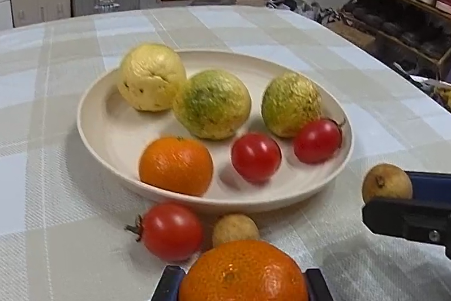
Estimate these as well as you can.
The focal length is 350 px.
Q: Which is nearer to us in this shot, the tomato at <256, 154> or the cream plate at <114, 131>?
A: the tomato
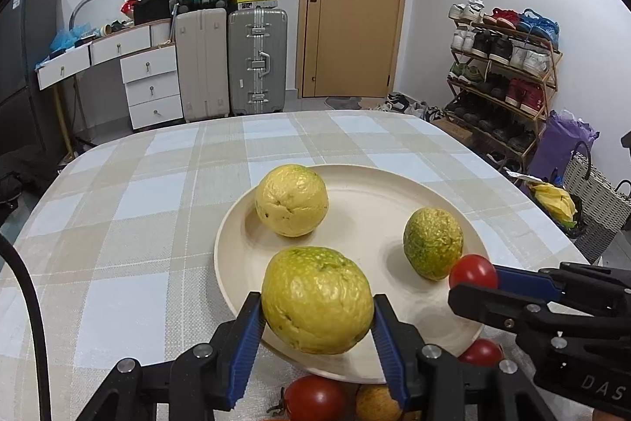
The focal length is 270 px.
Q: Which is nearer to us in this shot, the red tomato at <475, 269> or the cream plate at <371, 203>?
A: the red tomato
